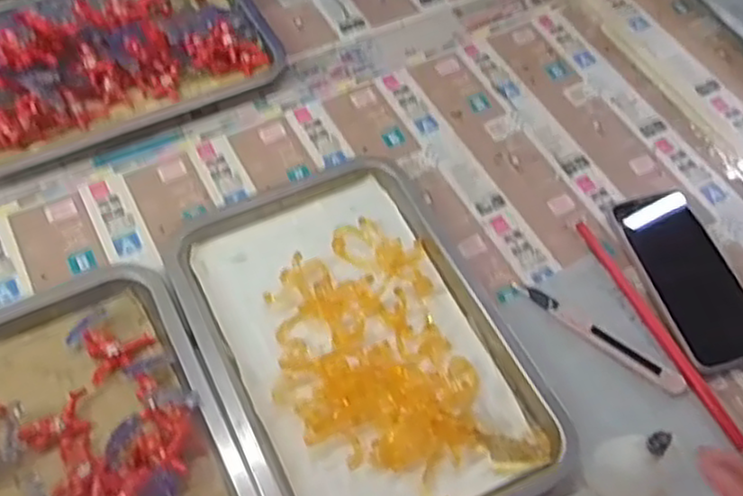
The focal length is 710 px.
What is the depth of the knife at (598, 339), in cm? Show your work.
Edge pixels: (513, 285), (686, 391)
Physical span across the line of sight ≈ 15.8 cm
Apparent span = √((686 - 513)² + (391 - 285)²) = 203 px
Distance from the camera = focal length × physical span / apparent span = 710 × 15.8 / 203 = 55.3 cm
